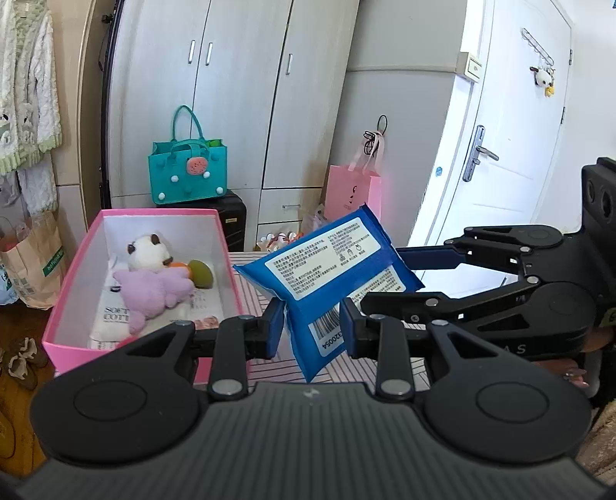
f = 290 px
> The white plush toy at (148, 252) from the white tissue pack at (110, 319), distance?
around 4.9in
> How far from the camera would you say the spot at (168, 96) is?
around 36.6in
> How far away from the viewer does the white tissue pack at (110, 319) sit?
around 11.7in
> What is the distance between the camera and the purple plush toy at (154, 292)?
around 12.8in
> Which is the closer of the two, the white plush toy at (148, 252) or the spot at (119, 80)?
the white plush toy at (148, 252)
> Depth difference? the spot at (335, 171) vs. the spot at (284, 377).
around 36.6in
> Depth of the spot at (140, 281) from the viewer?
around 12.9in
